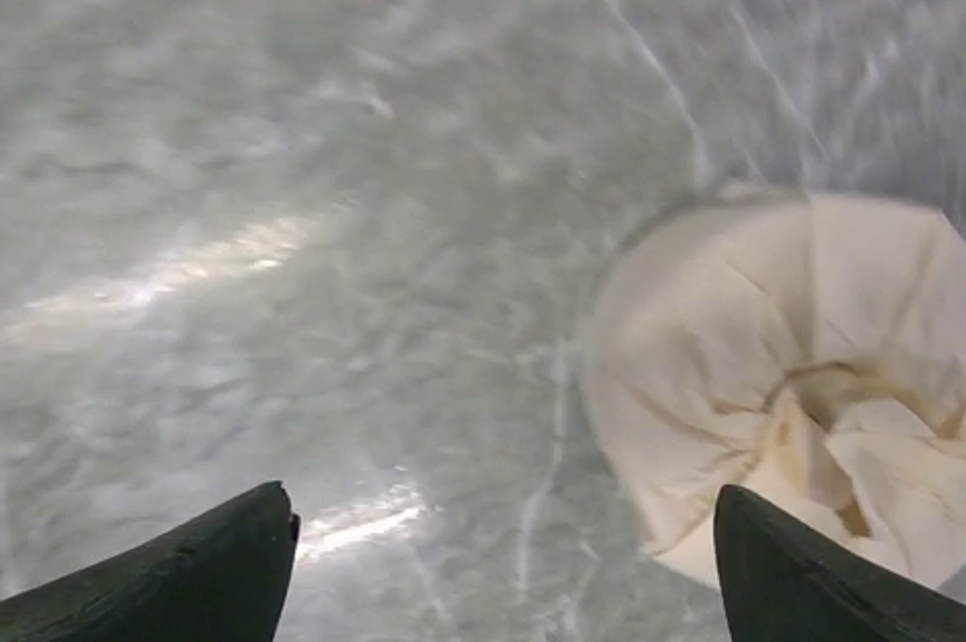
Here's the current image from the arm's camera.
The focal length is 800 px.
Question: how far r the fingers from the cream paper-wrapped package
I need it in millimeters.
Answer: ~93 mm

